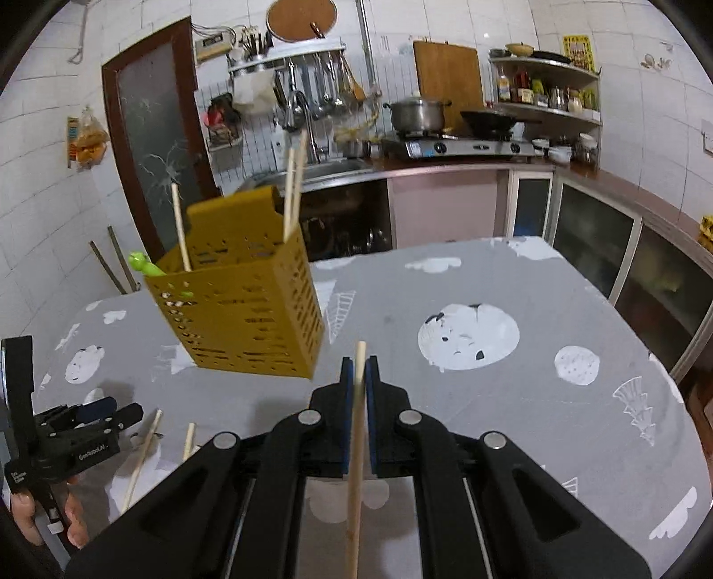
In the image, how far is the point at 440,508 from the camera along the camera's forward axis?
0.040 m

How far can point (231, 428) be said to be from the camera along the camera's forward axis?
21.2 cm

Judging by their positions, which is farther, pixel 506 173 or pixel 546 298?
pixel 506 173

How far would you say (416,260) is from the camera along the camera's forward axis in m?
0.384

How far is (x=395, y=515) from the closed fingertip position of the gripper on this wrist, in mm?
121

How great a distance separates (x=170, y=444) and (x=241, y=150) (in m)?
1.442

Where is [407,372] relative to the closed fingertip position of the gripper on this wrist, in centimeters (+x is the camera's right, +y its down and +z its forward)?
(4.5, 3.7, 11.5)

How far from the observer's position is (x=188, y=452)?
18.5 cm

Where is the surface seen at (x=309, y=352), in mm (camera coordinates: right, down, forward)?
(-45, 57, 253)

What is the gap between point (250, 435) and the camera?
0.205 m

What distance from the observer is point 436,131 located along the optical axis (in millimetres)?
1023

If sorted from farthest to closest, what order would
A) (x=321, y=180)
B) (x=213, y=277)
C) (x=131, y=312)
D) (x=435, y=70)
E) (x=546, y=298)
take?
(x=435, y=70), (x=321, y=180), (x=131, y=312), (x=546, y=298), (x=213, y=277)

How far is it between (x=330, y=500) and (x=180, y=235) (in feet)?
0.966

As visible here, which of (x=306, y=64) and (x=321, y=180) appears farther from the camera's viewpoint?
(x=306, y=64)

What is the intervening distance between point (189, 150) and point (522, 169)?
1.700m

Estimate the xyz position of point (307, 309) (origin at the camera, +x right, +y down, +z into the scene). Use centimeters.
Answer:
(-4.7, 1.6, 25.4)

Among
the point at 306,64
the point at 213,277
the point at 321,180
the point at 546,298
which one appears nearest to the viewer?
the point at 213,277

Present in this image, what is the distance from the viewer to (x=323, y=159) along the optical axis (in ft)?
4.259

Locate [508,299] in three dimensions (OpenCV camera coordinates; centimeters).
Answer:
(18.5, 0.8, 30.1)

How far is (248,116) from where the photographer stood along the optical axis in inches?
44.41

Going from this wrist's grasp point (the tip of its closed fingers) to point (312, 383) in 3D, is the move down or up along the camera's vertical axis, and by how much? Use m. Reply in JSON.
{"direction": "down", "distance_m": 0.050}

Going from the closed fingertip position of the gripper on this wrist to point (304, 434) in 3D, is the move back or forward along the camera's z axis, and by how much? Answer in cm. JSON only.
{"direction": "back", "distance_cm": 6.4}

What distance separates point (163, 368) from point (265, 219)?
230 mm

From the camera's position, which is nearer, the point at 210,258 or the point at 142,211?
the point at 210,258

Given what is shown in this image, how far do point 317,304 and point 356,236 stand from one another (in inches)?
46.18

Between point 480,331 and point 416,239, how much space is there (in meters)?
0.922

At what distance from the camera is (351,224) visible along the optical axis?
136.3 cm
